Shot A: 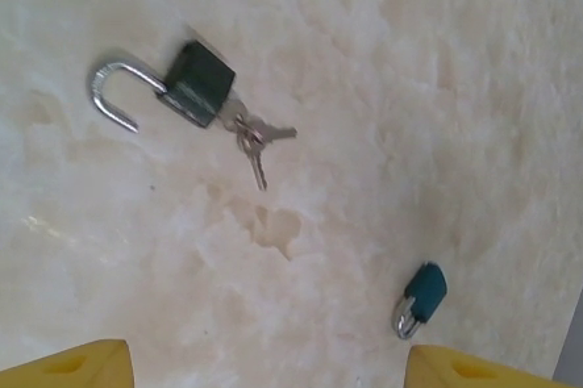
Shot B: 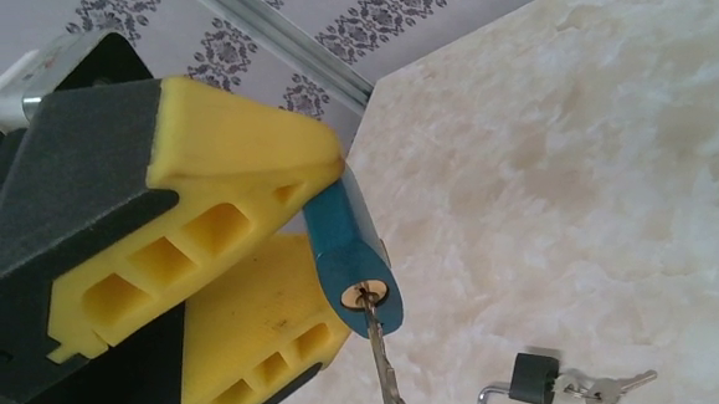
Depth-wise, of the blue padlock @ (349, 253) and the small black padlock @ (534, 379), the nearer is the blue padlock.
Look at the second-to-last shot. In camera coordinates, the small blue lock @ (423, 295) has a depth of 40 centimeters.
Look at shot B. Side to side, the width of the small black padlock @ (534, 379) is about 3 centimeters.
